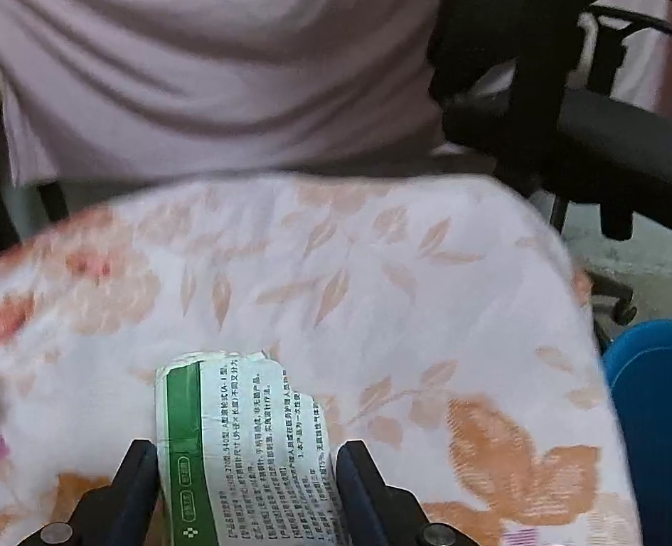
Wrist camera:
What is the depth value of point 510,134? Use cm.
43.7 cm
How much further from the camera does point 457,126 appear to be than point 328,249? Use cm.
33.2 cm
please estimate depth for point 220,399
Use cm.
11.3 cm
please estimate depth for point 518,155
Use cm.
44.4 cm
Could you tell me how far apart point 510,134 and point 499,303 really are? Use cm.
33.2 cm
Distance of point 499,303 from the lens? Use cm.
17.7 cm
Could you tell me how far apart point 220,399 and point 328,249 really are? Use cm.
11.7 cm
Range to point 20,513? Use cm.
10.1 cm
